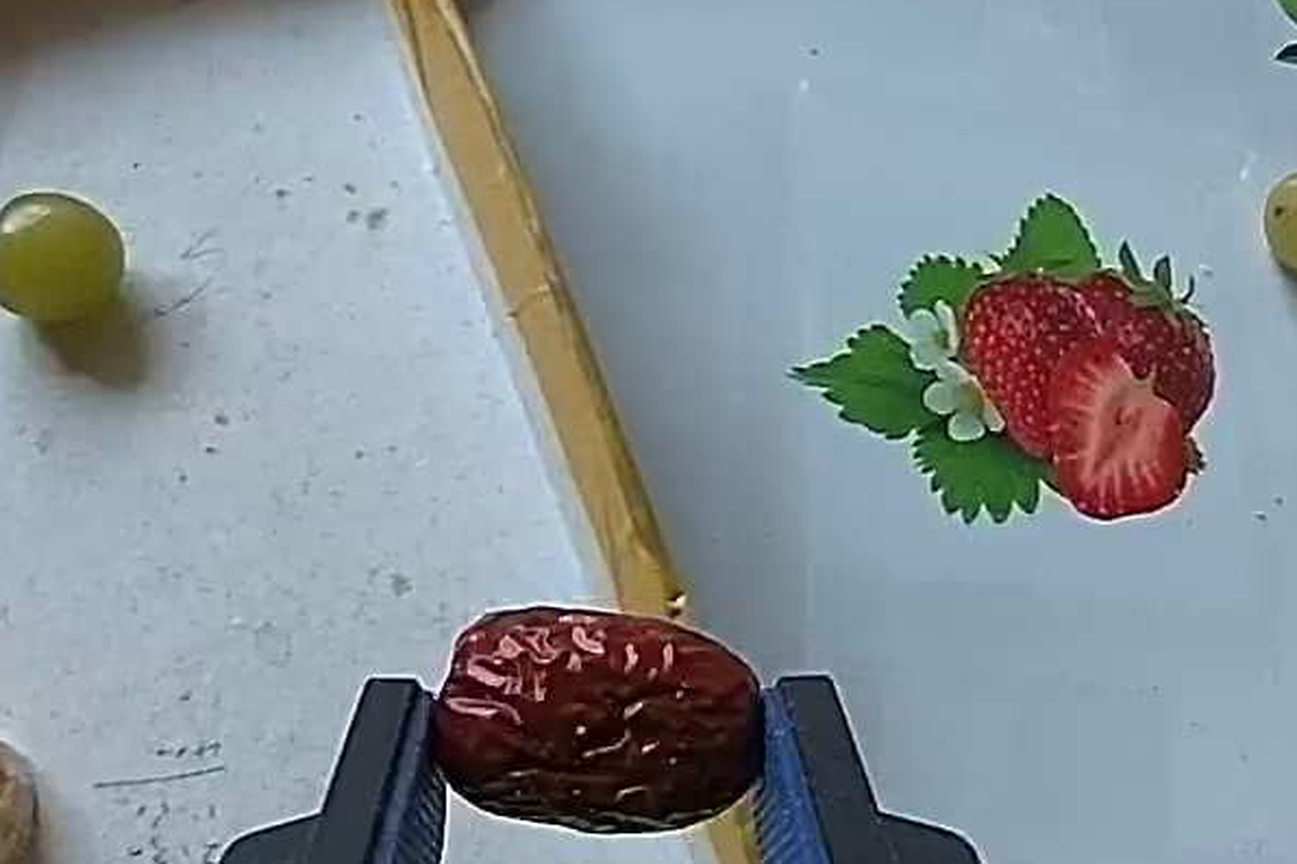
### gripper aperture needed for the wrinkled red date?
About 0.7 inches.

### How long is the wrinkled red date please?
About 1.1 inches.

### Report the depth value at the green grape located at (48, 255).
About 8.9 inches.

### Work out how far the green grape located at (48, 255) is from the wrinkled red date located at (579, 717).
About 6.2 inches.

